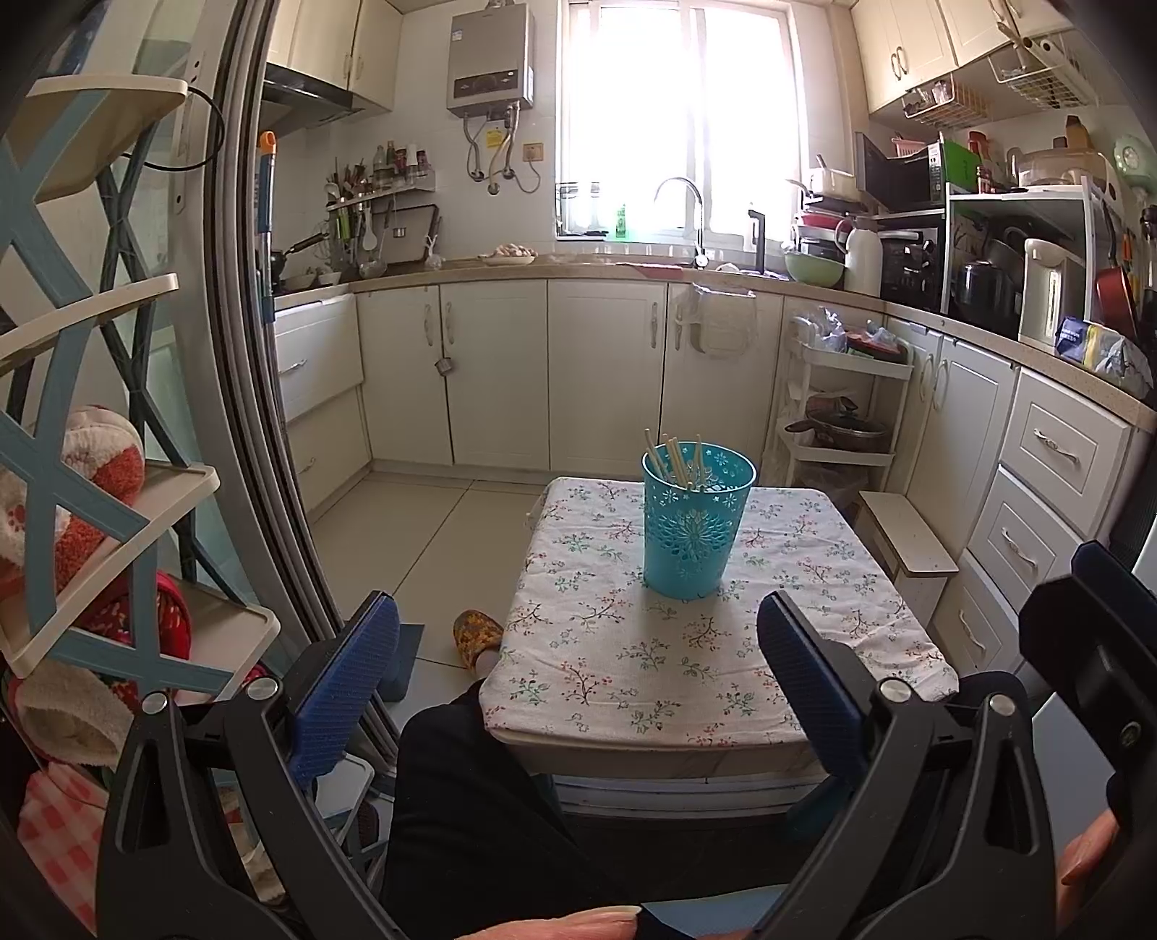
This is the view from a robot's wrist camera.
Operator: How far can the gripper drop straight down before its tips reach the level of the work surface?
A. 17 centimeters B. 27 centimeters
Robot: B
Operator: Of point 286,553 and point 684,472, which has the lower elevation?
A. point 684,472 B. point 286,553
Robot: B
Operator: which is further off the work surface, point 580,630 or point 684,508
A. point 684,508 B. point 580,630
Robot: A
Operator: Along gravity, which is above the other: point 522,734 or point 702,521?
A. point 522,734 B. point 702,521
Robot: B
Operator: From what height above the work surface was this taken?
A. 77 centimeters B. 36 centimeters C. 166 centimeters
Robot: B
